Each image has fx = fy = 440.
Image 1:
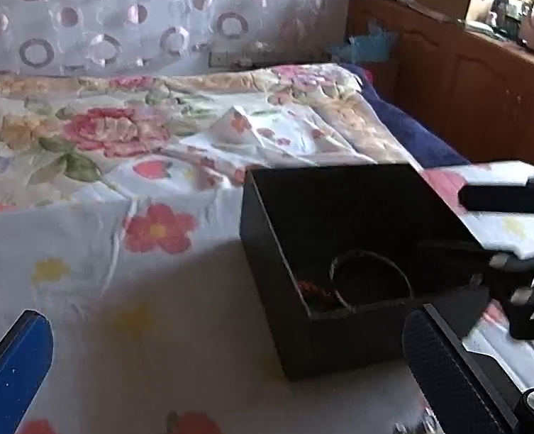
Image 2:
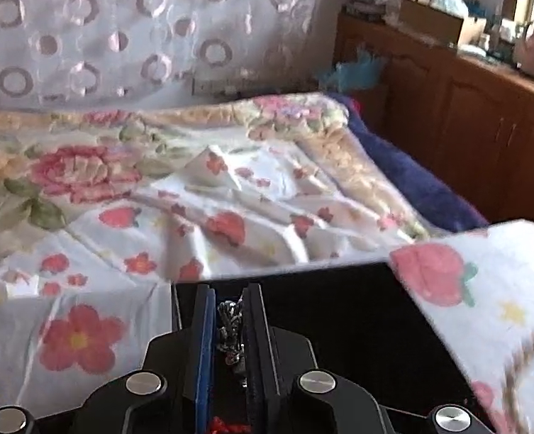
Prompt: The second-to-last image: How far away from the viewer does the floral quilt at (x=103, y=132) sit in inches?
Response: 38.3

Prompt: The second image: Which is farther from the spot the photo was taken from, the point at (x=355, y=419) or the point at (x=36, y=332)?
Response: point at (x=36, y=332)

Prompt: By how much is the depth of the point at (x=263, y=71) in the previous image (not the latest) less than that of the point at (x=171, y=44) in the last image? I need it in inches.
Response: 18.4

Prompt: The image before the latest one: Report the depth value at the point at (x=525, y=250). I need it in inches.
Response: 13.4

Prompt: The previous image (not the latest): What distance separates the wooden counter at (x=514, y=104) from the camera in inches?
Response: 53.7

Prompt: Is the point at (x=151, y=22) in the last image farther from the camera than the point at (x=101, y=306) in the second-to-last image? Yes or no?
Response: yes

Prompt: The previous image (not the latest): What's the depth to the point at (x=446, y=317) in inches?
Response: 8.9

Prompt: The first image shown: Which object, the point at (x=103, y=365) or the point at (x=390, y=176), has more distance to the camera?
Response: point at (x=390, y=176)

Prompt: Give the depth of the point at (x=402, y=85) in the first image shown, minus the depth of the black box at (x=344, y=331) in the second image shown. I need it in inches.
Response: 64.6

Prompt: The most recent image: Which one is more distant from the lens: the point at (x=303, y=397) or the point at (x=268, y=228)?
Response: point at (x=268, y=228)

